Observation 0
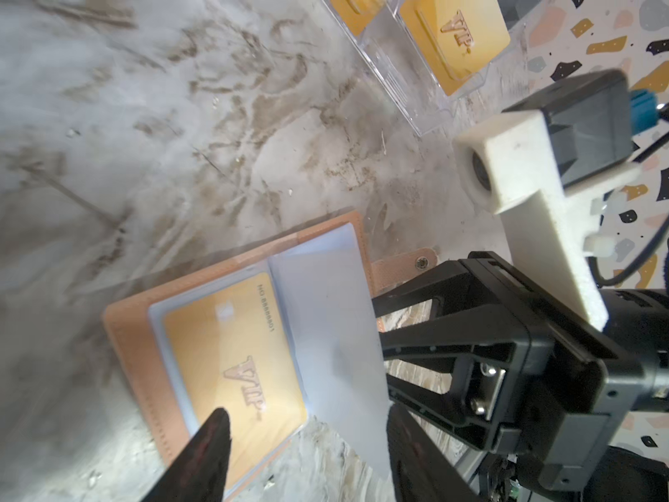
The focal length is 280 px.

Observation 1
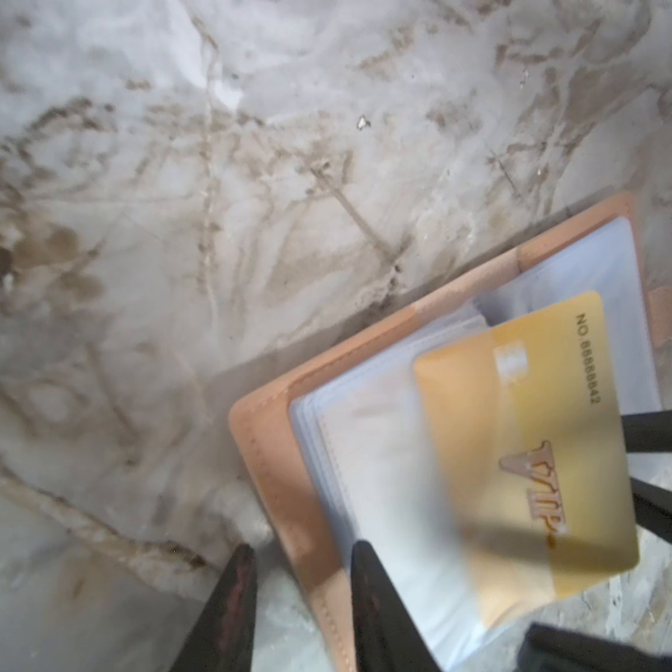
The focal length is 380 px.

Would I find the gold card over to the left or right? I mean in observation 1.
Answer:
Right.
